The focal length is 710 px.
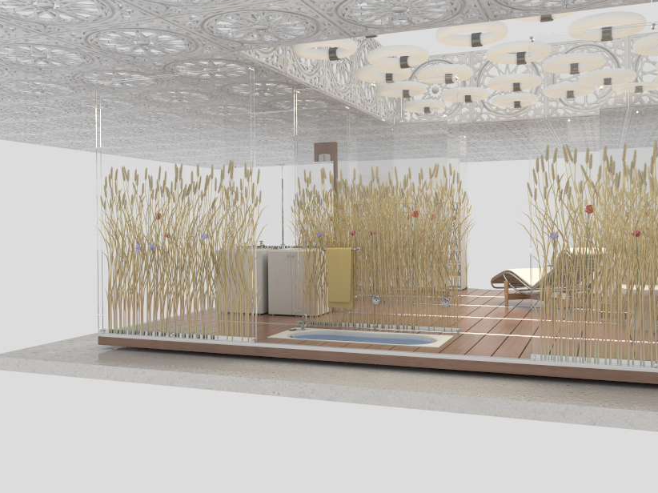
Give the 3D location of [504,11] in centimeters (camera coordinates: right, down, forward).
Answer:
(141, -189, 571)

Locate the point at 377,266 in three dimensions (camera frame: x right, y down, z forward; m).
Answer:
(0.51, 0.21, 7.52)

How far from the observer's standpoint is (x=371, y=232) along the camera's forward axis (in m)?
7.53

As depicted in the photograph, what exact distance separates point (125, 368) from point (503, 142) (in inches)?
414

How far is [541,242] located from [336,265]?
8.14 ft

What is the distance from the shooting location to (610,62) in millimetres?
5498

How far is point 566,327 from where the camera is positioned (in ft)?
18.6

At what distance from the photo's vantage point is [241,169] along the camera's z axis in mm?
6663

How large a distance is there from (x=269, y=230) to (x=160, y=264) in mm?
2501

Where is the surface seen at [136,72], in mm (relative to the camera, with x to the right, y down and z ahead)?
(-2102, -1900, 7640)

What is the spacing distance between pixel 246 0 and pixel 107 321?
369cm

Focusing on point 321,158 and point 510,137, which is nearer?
point 321,158

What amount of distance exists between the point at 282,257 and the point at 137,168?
2.29 metres

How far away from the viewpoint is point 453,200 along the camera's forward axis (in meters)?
7.21

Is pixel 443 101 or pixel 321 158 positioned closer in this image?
pixel 443 101

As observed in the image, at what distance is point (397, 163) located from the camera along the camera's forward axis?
7.41m

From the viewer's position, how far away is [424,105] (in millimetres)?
7289

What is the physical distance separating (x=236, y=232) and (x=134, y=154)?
1.40 m

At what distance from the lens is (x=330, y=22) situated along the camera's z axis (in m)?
5.86

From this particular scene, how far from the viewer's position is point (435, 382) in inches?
227

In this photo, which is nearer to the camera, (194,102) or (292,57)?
(194,102)

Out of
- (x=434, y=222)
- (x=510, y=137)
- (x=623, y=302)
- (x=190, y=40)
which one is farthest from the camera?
(x=510, y=137)

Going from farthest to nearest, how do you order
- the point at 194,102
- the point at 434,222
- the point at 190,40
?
the point at 434,222
the point at 194,102
the point at 190,40
